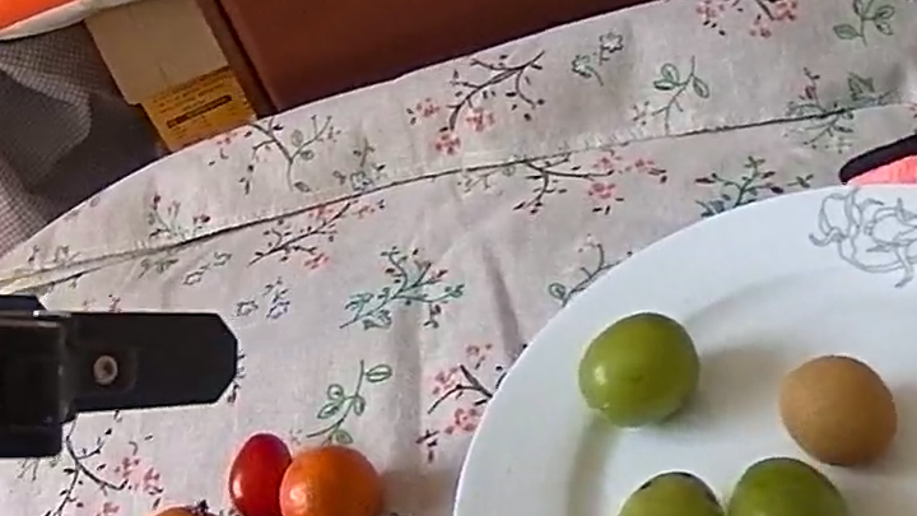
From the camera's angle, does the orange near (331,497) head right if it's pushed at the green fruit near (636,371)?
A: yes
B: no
A

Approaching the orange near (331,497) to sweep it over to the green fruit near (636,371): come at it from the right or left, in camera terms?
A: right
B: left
B

